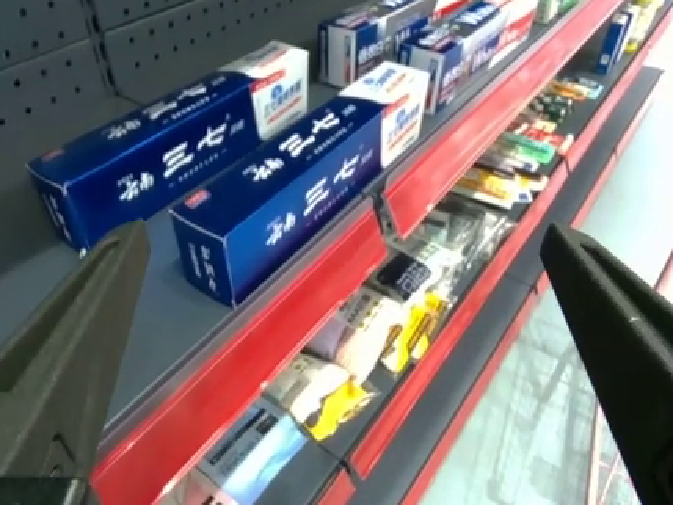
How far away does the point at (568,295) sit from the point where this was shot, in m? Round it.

About 0.13 m.

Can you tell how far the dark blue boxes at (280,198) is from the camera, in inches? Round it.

I'd estimate 11 in.

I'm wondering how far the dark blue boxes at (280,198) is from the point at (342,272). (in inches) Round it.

The distance is about 3 in.

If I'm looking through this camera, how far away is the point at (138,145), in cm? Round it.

33 cm.

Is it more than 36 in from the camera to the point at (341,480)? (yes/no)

No

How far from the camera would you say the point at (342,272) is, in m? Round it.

About 0.35 m.

